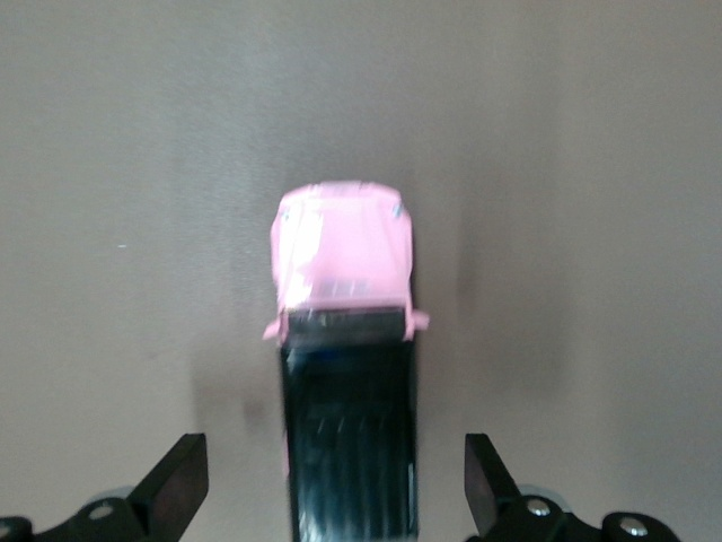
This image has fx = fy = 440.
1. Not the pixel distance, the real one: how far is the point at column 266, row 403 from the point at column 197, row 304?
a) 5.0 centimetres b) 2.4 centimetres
a
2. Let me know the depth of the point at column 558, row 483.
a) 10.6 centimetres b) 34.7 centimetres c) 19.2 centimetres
c
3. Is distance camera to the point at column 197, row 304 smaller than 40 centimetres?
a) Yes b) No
a
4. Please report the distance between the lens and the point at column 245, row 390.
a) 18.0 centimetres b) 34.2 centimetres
a
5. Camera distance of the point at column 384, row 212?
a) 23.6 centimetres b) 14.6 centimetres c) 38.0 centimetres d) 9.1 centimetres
b
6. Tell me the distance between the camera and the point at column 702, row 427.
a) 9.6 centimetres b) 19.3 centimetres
b
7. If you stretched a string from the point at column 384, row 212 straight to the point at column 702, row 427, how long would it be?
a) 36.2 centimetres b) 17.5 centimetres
b
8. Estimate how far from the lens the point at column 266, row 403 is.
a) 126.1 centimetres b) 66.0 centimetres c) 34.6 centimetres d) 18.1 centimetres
d
